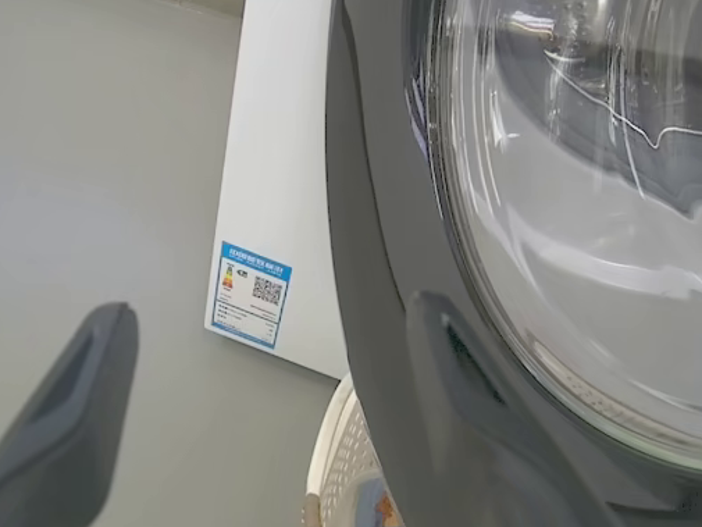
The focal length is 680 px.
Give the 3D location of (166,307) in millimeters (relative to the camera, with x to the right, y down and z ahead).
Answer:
(-181, 44, 664)

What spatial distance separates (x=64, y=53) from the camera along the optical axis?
0.971m

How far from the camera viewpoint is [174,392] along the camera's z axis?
0.600 m

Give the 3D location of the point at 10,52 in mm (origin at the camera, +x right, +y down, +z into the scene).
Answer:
(-502, -309, 945)

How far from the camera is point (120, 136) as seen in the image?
0.852 metres

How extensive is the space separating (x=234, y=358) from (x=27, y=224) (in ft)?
0.902

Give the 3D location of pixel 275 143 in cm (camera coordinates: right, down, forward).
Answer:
(-5.5, -8.6, 48.9)

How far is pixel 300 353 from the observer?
0.620m

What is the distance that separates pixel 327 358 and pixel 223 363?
3.89 inches

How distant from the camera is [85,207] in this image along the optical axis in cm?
73.9

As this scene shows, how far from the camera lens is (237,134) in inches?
19.39

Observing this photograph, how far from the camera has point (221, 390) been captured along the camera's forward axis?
0.614 m

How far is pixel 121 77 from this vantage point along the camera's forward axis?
3.144 ft

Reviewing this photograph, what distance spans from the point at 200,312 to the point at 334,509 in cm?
24.9

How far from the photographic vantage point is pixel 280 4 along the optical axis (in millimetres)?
429
